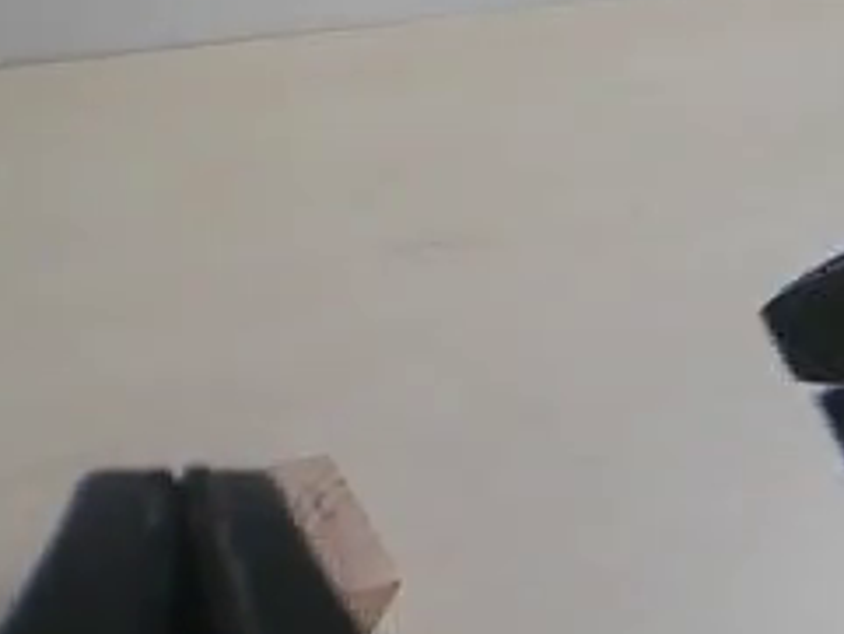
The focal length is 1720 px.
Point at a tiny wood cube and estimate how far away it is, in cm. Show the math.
Pixel: (327, 499)
Edges: (296, 459), (383, 611)
Size in the image = sqrt((383 - 296)^2 + (611 - 459)^2) = 175 px
Real size: about 5.4 cm
Distance = focal length * real size / size in the image = 1720 * 5.4 / 175 = 53.1 cm
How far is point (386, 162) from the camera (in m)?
0.771
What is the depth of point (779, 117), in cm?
88.9
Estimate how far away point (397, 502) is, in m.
0.622
